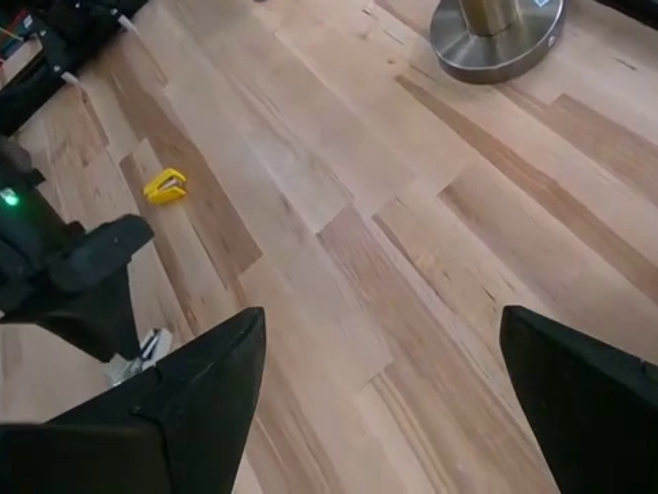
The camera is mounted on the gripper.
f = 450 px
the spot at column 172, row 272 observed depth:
41.2 centimetres.
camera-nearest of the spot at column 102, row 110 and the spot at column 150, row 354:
The spot at column 150, row 354.
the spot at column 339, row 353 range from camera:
31.2 centimetres.
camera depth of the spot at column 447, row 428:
26.4 centimetres.
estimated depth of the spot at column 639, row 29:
29.5 centimetres.
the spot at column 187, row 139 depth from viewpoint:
46.8 centimetres.
